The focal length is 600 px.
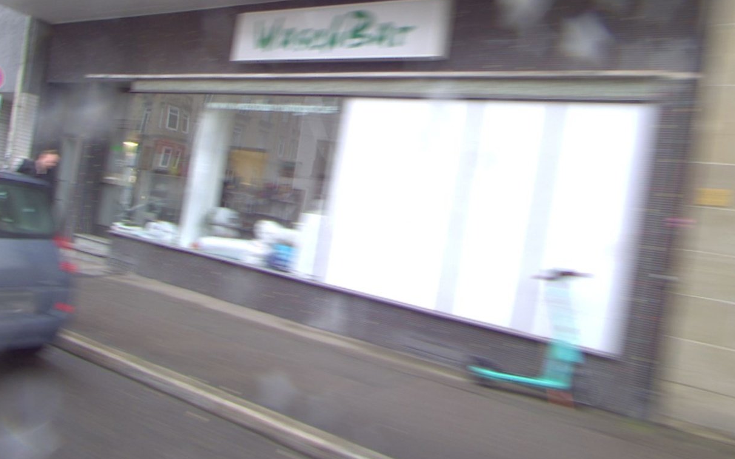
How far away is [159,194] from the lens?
41.5 feet

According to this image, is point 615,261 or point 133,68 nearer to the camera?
point 615,261

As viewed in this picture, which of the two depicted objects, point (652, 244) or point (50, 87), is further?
point (50, 87)

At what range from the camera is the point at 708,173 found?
17.4 feet

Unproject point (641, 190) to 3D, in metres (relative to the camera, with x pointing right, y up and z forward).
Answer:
(2.58, 0.36, 5.62)

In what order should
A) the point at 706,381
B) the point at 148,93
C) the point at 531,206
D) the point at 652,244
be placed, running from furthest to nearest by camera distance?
the point at 148,93, the point at 531,206, the point at 652,244, the point at 706,381

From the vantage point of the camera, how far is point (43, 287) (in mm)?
4560

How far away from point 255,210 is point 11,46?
6.74 meters

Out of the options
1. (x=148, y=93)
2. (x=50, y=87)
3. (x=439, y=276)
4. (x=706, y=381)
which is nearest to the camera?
(x=706, y=381)

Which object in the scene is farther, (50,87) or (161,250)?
(50,87)

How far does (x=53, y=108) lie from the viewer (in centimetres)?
1263

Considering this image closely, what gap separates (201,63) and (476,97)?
16.8 feet

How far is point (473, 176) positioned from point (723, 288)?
2616mm

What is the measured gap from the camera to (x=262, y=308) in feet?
26.9

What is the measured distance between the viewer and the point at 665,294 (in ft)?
18.2

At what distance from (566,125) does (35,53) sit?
1121 centimetres

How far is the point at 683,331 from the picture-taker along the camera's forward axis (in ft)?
17.4

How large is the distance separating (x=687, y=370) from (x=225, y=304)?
5.86 metres

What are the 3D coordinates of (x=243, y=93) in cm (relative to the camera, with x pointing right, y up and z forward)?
(-180, 190, 872)

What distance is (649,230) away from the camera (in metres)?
5.50

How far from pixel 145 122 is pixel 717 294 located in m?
9.44

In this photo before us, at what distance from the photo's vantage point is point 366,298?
7208 mm

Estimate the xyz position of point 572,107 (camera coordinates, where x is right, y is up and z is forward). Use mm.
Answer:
(2077, 1194, 6057)
